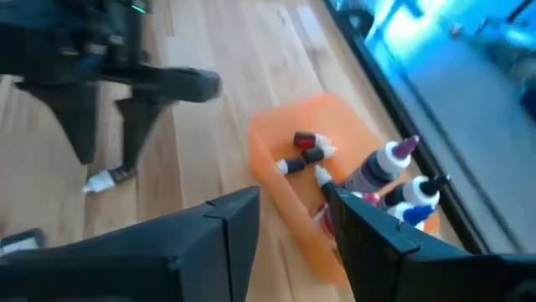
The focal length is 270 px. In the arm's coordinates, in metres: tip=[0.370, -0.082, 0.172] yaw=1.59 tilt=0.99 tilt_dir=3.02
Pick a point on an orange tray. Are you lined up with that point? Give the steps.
Orange tray: at (321, 114)
Going straight down, the gripper lands at: (245, 279)
Error right in the picture ≈ 0.078 m
Error up in the picture ≈ 0.182 m
Picture right, in the arm's axes = (cos(yaw), sin(yaw)) = (cos(1.59), sin(1.59)) = (-0.019, 1.000)
Picture up, in the arm's axes = (-sin(yaw), cos(yaw)) = (-1.000, -0.019)
Move = error right × picture right + error up × picture up = 0.078 × (-0.019, 1.000) + 0.182 × (-1.000, -0.019) = (-0.183, 0.075) m
Target = tip + move = (0.370, -0.082) + (-0.183, 0.075) = (0.187, -0.007) m
Length of the move = √((-0.183)² + 0.075²) = 0.198 m
Lined up (within 0.02 m)? 0.198 ≥ 0.02, so no
